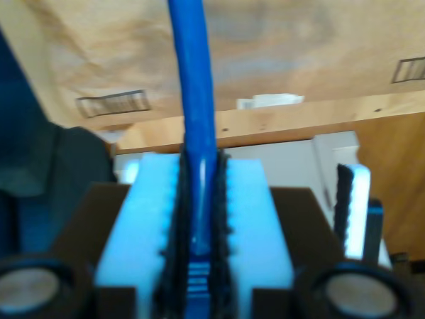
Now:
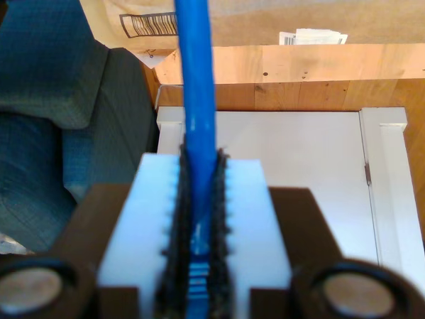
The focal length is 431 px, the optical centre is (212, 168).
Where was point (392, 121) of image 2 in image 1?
[344, 145]
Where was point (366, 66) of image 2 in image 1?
[320, 114]
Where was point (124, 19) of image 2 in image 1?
[81, 102]
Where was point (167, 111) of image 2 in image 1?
[124, 159]
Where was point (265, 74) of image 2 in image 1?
[225, 130]
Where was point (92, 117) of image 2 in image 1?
[48, 181]
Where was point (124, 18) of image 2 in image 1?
[81, 101]
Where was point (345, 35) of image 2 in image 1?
[301, 97]
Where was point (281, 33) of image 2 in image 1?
[239, 100]
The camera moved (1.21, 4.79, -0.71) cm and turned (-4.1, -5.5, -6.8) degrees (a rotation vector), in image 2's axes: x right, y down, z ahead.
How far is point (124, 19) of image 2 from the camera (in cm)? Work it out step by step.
Match in image 1: (81, 102)
Lens distortion: small
Corrected for the turn = (81, 102) rotated by (4.1, 5.5, 6.8) degrees = (134, 59)
Disparity in y = 59 - 19 = 40 px
Pixels from centre = 59 - 168 = -109 px
Depth = (focal length * move down - pixels from centre * move ahead) / disparity = (431 * 4.79 - (-109) * (-0.71)) / 40 = (2064.49 - 77.39) / 40 = 1987.1 / 40 = 49.7 cm
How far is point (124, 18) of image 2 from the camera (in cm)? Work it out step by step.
Match in image 1: (81, 101)
Lens distortion: small
Corrected for the turn = (81, 101) rotated by (4.1, 5.5, 6.8) degrees = (134, 58)
Disparity in y = 58 - 18 = 40 px
Pixels from centre = 58 - 168 = -110 px
Depth = (focal length * move down - pixels from centre * move ahead) / disparity = (431 * 4.79 - (-110) * (-0.71)) / 40 = (2064.49 - 78.1) / 40 = 1986.39 / 40 = 49.7 cm
